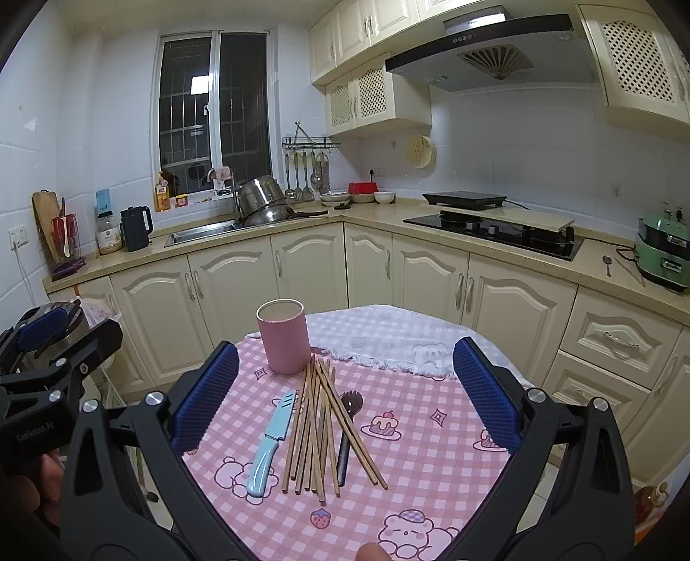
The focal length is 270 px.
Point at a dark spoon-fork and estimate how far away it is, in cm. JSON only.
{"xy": [343, 457], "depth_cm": 26.4}
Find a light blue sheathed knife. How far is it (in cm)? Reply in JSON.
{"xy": [270, 442], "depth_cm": 28.1}
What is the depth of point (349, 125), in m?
1.630
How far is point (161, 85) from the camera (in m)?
1.179
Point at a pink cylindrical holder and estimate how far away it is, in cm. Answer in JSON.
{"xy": [283, 335], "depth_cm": 39.8}
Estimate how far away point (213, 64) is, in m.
1.318
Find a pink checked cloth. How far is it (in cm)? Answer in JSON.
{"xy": [431, 466], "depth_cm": 23.8}
